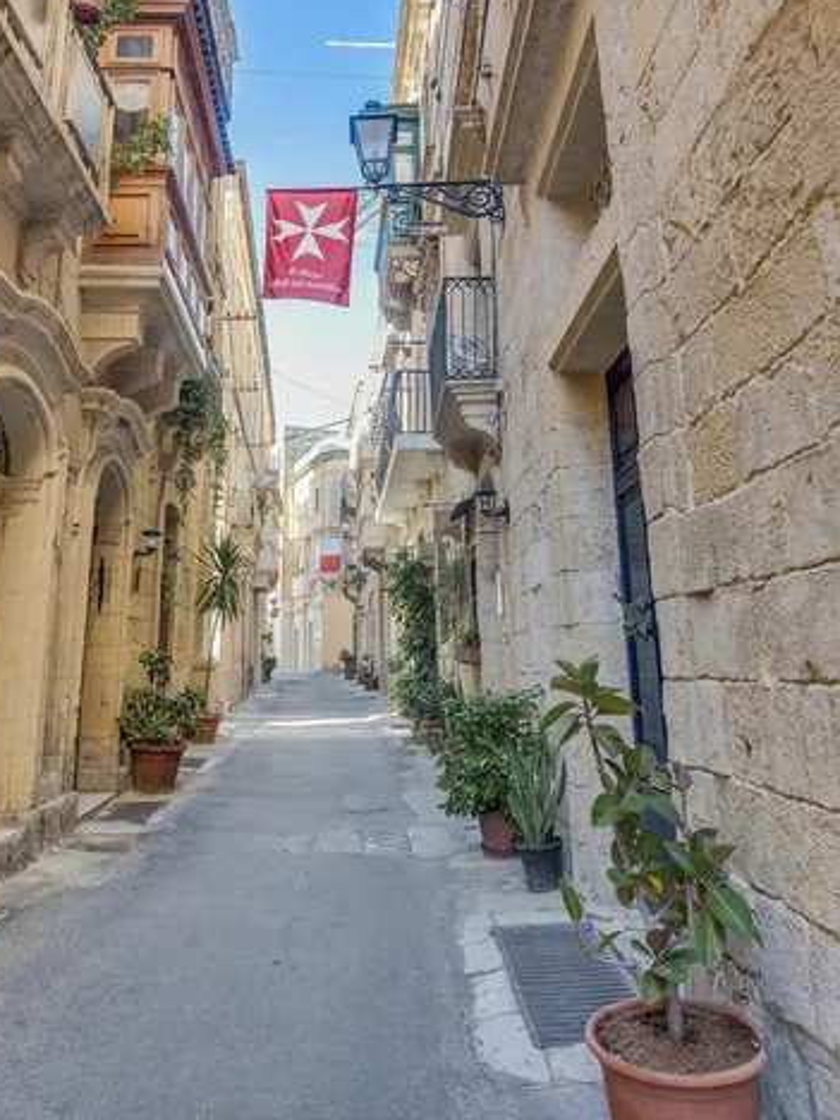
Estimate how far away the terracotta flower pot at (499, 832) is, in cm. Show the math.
Opposite edges: (497, 812), (497, 859)
Physical size ≈ 31.0 cm
Size in pixels = 859 − 812 = 47 px
Focal length ≈ 850 px
Distance = focal length × physical size / size in pixels = 850 × 31.0 / 47 = 560.6 cm
